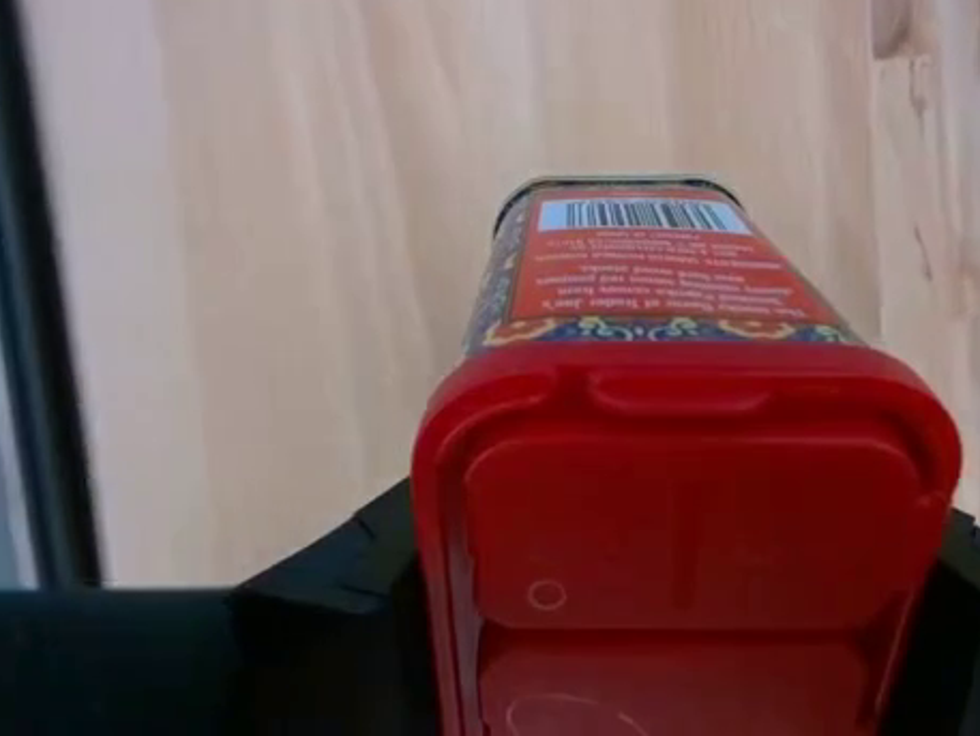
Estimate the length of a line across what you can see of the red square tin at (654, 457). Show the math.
Actual size ≈ 4.6 cm
Edges: (412, 457), (959, 457)
Apparent size = 959 - 412 = 547 px
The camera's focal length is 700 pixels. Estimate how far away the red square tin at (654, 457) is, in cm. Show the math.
Distance from the camera = focal length × actual size / apparent size = 700 × 4.6 / 547 = 5.9 cm
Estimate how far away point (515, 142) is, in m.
0.311
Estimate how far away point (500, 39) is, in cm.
30.9
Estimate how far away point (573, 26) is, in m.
0.306
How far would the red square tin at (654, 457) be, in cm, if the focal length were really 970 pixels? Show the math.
Distance from the camera = focal length × actual size / apparent size = 970 × 4.6 / 547 = 8.2 cm
